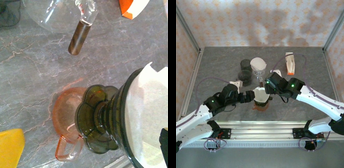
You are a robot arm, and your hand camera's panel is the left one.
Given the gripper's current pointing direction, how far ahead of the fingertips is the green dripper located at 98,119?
Approx. 75 millimeters.
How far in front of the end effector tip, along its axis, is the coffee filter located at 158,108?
Approx. 35 millimeters.
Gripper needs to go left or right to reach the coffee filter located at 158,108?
Right.
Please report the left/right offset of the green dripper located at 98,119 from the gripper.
9 millimeters to the right.
